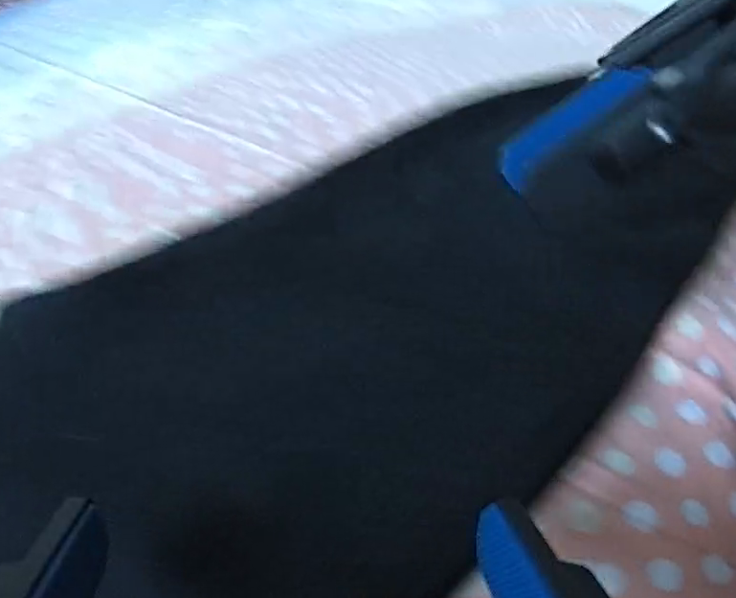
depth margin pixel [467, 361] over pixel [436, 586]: 2.2 inches
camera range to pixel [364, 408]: 6.6 inches
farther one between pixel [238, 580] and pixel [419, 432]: Pixel [419, 432]
